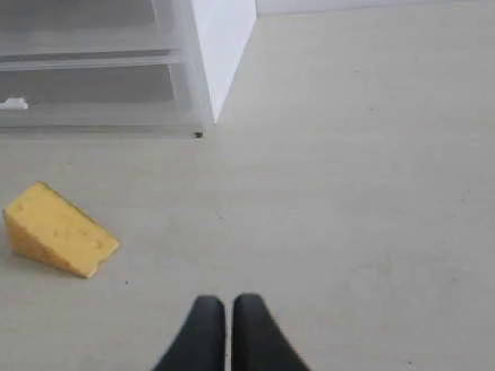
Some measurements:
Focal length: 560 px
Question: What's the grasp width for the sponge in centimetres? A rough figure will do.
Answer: My estimate is 5 cm.

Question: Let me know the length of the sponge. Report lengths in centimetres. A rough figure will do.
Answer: About 7 cm.

